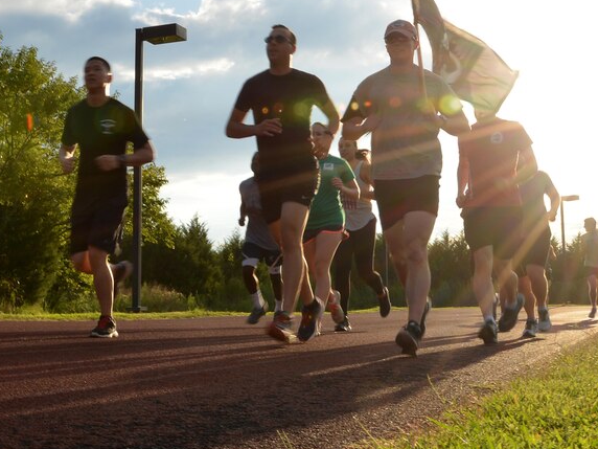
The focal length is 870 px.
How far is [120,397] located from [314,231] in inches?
196

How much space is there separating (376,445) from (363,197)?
6.45 metres

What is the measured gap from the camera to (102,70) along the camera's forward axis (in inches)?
278

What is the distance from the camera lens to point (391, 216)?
6.44 m

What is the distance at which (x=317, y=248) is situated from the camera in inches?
342

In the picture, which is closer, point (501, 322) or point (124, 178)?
point (124, 178)

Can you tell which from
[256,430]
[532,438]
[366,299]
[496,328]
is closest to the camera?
[532,438]

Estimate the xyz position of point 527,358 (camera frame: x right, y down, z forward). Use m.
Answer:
(1.62, 0.95, 6.45)

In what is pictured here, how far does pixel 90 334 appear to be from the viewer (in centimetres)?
752

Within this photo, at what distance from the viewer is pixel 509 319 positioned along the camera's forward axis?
8.92 meters

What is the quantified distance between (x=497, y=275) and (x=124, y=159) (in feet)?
12.9

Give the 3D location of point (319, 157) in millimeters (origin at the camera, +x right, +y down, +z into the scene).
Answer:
(202, -681, 8860)

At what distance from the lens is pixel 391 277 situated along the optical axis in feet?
146

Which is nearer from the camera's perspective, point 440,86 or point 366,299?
point 440,86

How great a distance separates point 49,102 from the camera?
40.3 meters

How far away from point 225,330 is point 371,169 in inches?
151

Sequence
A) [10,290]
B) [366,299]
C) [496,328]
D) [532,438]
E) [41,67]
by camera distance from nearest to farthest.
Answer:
[532,438], [496,328], [10,290], [366,299], [41,67]

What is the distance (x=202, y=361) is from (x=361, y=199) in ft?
14.1

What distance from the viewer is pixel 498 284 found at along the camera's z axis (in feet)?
29.1

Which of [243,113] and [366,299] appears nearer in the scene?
[243,113]

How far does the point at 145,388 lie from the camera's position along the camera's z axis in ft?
14.2

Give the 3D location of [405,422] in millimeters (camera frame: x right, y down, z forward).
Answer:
(426, 803, 3637)

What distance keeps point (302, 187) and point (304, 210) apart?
19 cm
